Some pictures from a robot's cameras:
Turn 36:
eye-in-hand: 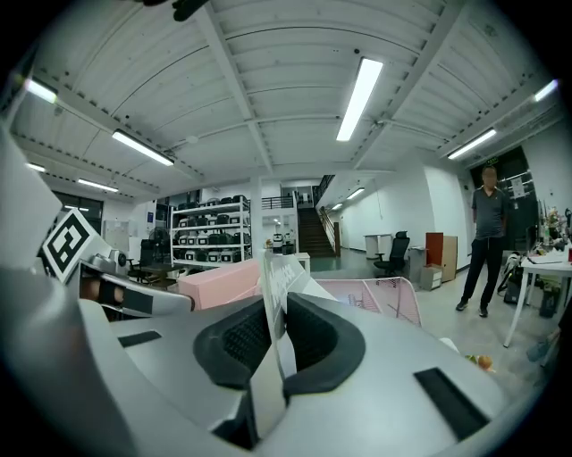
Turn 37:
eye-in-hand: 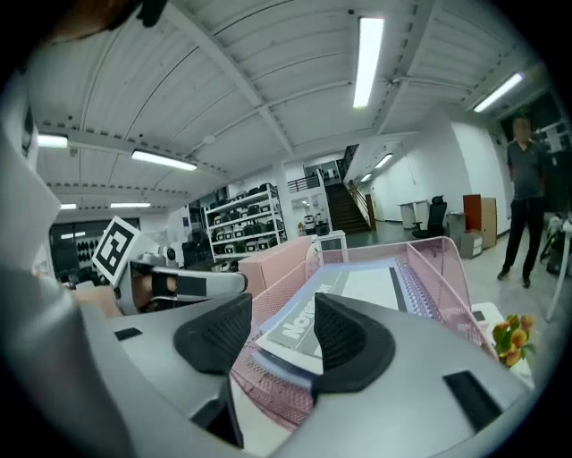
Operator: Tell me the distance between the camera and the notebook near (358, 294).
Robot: 0.18 m
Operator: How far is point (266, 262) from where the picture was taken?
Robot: 0.22 m
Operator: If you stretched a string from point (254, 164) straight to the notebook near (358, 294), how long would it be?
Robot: 3.66 m
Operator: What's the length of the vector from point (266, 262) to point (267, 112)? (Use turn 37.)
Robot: 2.16 m
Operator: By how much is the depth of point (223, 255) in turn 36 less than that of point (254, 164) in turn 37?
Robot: 0.49 m
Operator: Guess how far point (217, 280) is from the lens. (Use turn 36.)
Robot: 0.21 m
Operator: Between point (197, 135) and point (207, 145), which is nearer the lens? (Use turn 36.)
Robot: point (197, 135)
